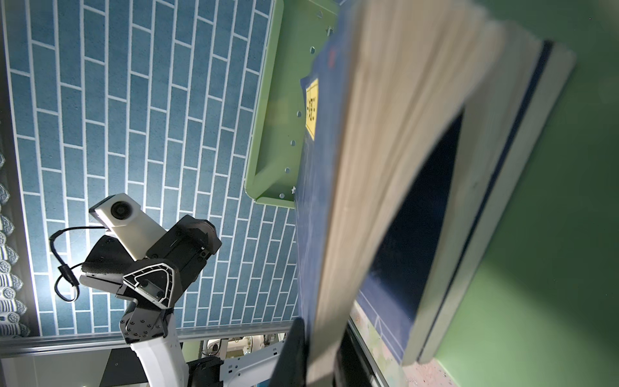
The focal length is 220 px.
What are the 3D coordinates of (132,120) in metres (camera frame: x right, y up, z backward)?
(-0.452, 0.191, -0.543)

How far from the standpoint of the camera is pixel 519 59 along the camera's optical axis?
6.9 cm

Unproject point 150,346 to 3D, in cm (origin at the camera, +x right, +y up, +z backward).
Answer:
(-27.6, -22.5, -36.4)

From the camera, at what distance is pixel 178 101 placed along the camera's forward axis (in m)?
0.560

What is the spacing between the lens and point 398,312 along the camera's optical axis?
10.5 cm

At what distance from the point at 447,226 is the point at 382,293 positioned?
51 millimetres

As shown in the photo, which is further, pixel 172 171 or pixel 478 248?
pixel 172 171

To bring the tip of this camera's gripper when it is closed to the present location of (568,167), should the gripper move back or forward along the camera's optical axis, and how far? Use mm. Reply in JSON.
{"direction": "back", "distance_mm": 19}

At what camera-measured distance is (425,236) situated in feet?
0.304

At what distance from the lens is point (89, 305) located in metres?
0.658

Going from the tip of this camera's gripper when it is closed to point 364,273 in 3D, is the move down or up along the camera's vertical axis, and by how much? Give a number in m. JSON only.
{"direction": "up", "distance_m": 0.028}

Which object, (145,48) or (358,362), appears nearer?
(358,362)

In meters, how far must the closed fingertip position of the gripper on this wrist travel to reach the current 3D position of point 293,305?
0.899

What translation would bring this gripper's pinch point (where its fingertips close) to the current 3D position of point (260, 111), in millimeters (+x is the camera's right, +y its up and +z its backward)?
(-54, 137, -128)

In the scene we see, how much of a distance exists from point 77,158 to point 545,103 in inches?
31.63

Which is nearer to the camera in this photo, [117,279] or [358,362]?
[358,362]

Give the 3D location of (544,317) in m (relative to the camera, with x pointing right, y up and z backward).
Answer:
(0.080, -0.037, -0.076)

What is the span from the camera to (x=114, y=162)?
1.830ft

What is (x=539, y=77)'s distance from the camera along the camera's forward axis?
74 millimetres

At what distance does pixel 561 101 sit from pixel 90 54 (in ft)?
2.486

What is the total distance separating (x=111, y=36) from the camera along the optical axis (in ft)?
1.588

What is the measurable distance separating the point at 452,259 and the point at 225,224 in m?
0.708

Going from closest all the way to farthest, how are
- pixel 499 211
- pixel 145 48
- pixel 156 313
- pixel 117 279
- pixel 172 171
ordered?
pixel 499 211
pixel 117 279
pixel 156 313
pixel 145 48
pixel 172 171

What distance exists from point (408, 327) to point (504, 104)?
0.295ft

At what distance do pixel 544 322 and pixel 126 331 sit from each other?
46.9 centimetres

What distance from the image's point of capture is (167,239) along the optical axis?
28.3 cm

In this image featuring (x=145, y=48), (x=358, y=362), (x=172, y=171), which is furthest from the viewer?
(x=172, y=171)
